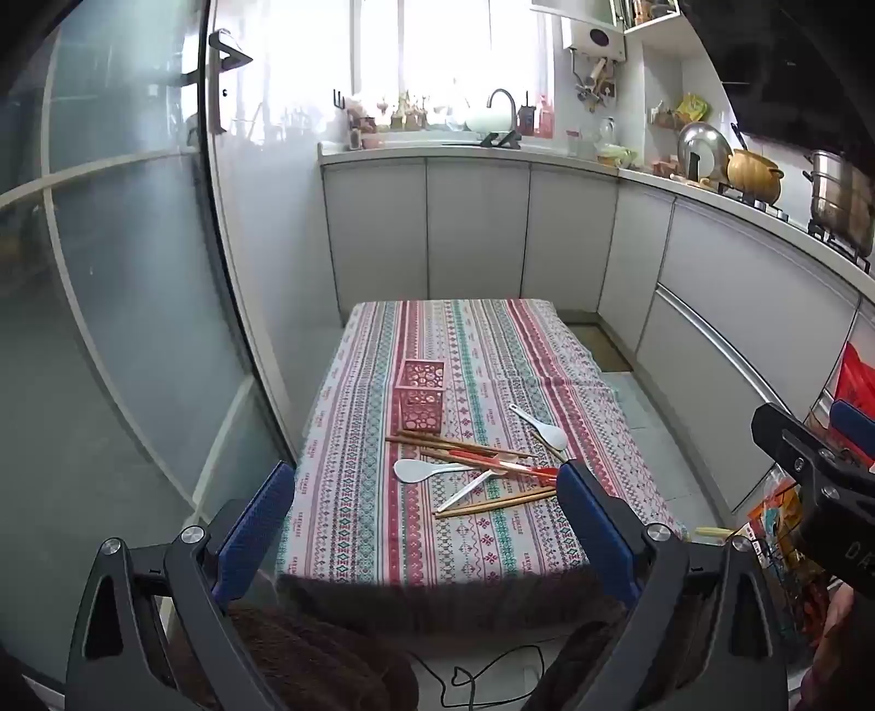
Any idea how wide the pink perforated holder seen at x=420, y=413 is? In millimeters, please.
76 mm
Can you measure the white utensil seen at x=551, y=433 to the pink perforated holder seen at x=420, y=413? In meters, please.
0.233 m
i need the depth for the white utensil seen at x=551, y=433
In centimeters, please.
55.7 cm
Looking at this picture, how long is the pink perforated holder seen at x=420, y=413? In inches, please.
4.9 in
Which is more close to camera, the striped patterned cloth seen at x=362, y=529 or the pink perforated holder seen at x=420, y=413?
the striped patterned cloth
